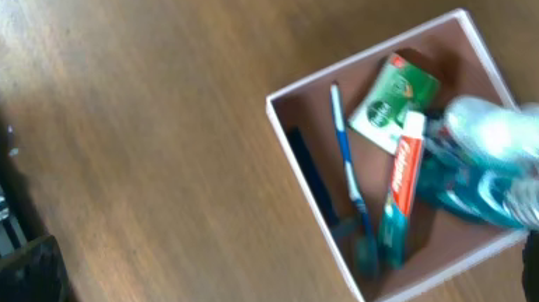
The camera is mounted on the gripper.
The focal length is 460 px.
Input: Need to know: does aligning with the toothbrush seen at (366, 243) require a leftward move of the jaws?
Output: no
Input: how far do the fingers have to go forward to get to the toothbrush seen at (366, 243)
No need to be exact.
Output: Close to 0.27 m.
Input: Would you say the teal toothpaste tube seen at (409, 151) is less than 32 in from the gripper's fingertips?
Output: yes
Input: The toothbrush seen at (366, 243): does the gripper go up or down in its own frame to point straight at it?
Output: Move the gripper down.
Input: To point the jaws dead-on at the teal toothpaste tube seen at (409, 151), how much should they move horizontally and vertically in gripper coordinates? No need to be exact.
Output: You'd move 0.12 m right and 0.15 m down.
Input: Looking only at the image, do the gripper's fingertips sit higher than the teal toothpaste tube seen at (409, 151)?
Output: No.
